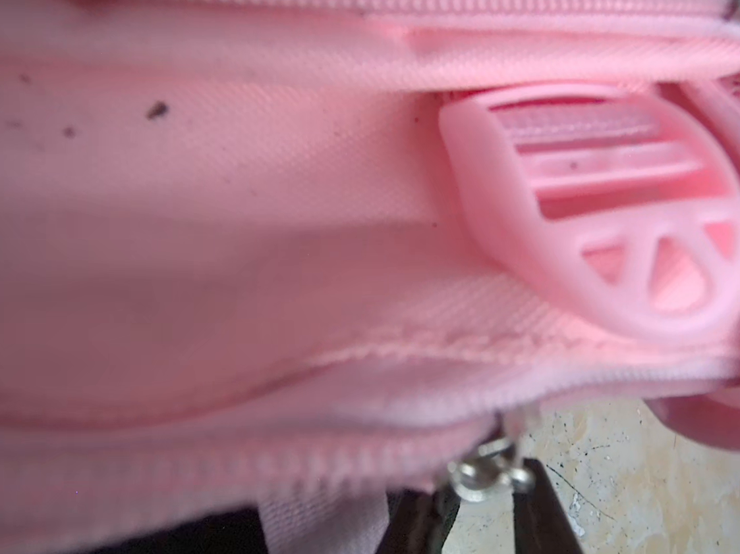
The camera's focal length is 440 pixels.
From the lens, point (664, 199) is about 5.9 cm away.
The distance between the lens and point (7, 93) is 6.6 cm.
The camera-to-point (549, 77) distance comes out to 6.1 cm.
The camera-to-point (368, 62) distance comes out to 6.1 cm.
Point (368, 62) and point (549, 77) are 2.7 cm apart.
